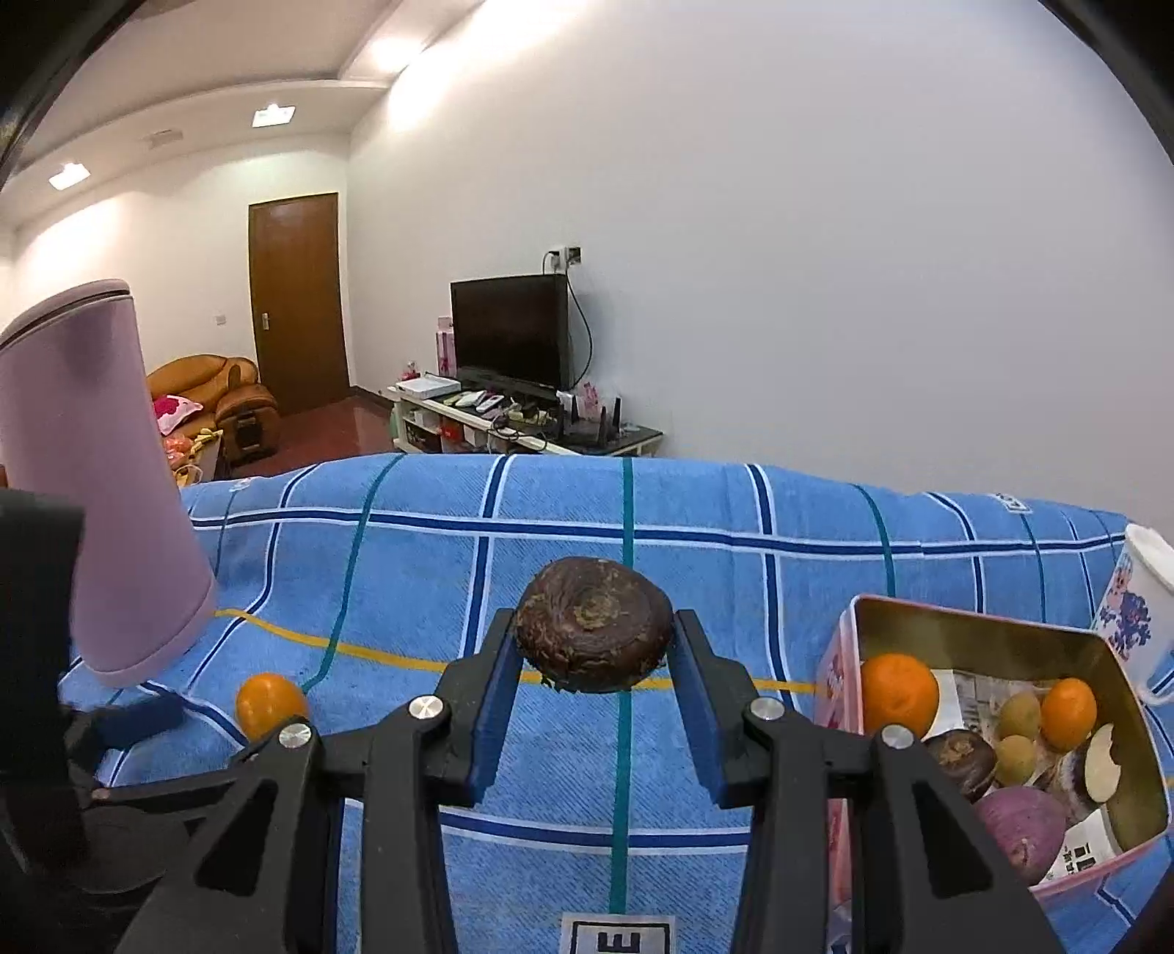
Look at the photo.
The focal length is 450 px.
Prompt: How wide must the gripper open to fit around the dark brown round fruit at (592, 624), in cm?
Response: 3.9 cm

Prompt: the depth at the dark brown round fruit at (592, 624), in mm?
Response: 106 mm

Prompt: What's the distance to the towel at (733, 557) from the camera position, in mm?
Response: 233 mm

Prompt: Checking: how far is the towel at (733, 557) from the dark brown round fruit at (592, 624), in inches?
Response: 5.8 in

